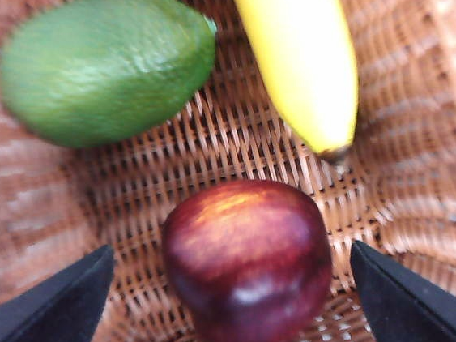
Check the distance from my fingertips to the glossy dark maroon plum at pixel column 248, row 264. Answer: 0.6 cm
